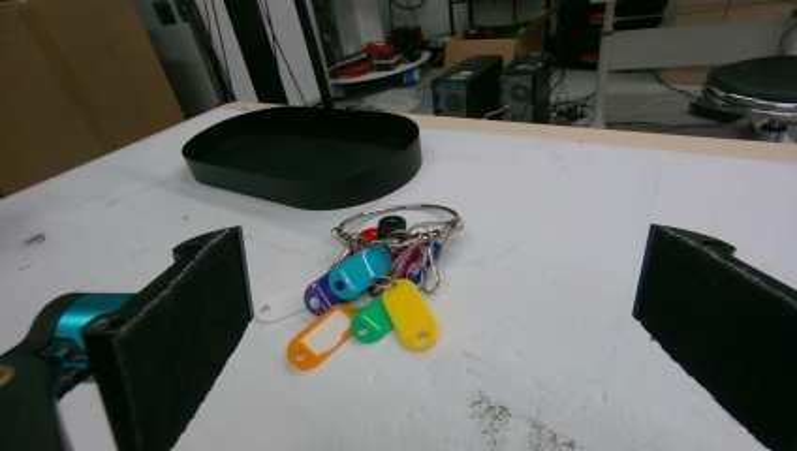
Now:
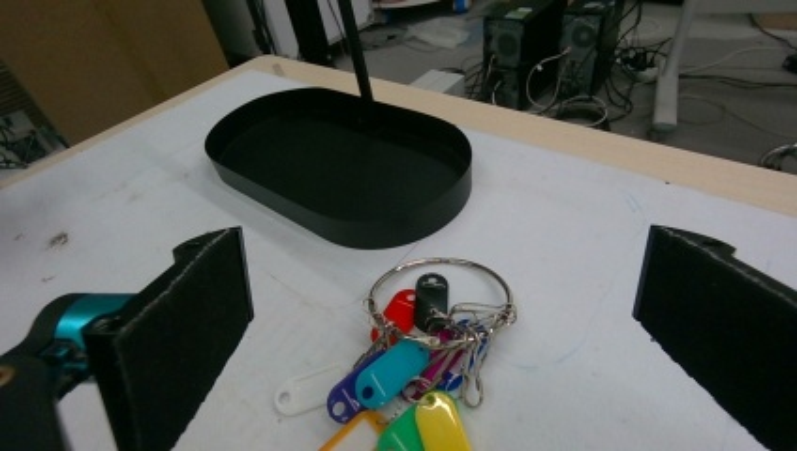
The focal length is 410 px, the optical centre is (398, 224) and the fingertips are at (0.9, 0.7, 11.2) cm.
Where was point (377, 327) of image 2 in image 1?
[345, 246]
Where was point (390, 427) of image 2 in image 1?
[360, 311]
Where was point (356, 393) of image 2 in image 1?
[329, 286]
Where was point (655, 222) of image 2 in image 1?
[572, 166]
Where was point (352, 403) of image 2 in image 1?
[326, 298]
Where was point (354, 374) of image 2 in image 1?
[327, 273]
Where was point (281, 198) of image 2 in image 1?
[253, 175]
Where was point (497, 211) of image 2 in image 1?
[444, 173]
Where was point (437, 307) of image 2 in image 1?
[396, 228]
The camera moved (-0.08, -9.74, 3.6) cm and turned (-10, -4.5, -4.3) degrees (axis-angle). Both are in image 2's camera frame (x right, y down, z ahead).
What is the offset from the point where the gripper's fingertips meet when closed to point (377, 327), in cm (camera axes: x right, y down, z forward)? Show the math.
In image 1: (345, 246)
Lens distortion: small
Corrected for the turn = (345, 246) rotated by (10, 4.5, 4.3) degrees = (378, 171)
Disparity in y = 171 - 327 = -156 px
Pixels from centre = 171 - 224 = -53 px
Depth = (focal length · move down - pixels from centre · move ahead) / disparity = (410 · (-9.74) - (-53) · 3.6) / (-156) = (-3993.4 - (-190.8)) / (-156) = -3802.6 / (-156) = 24.4 cm
Right of the camera = (x - centre x) · depth / focal length = (377 - 398) · 24.4 / 410 = -1.2 cm
Down from the camera = (y - centre y) · depth / focal length = (327 - 224) · 24.4 / 410 = 6.1 cm
Offset = (right, down, depth) - fingertips = (-1.2, 6.1, 24.4) - (0.9, 0.7, 11.2) = (-2.1, 5.4, 13.2) cm
Is that point where the fingertips would close? no
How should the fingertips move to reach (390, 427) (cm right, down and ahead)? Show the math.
In image 1: (360, 311)
Lens distortion: small
Corrected for the turn = (360, 311) rotated by (10, 4.5, 4.3) degrees = (389, 236)
Disparity in y = 236 - 427 = -191 px
Pixels from centre = 236 - 224 = 12 px
Depth = (focal length · move down - pixels from centre · move ahead) / disparity = (410 · (-9.74) - 12 · 3.6) / (-191) = (-3993.4 - 43.2) / (-191) = -4036.6 / (-191) = 21.1 cm
Right of the camera = (x - centre x) · depth / focal length = (390 - 398) · 21.1 / 410 = -0.4 cm
Down from the camera = (y - centre y) · depth / focal length = (427 - 224) · 21.1 / 410 = 10.4 cm
Offset = (right, down, depth) - fingertips = (-0.4, 10.4, 21.1) - (0.9, 0.7, 11.2) = (-1.3, 9.7, 9.9) cm
Is that point where the fingertips would close? no
